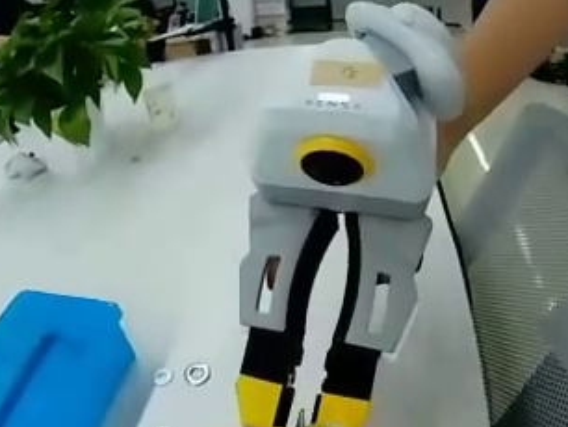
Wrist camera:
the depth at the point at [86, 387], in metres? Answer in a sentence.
Seen from the camera, the point at [86, 387] lies at a depth of 0.255 m.

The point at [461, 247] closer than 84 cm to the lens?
Yes

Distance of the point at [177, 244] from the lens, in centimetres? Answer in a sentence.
Relative to the camera, the point at [177, 244] sits at a depth of 41.7 cm.

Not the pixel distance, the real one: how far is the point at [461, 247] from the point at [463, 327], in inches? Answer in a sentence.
Taking depth into account, the point at [461, 247] and the point at [463, 327] are 4.7 in apart.

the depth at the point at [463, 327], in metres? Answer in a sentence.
The point at [463, 327] has a depth from the camera of 0.275 m.

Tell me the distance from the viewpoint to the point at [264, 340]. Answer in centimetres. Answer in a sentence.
In this image, the depth of the point at [264, 340] is roughly 16.1 cm.

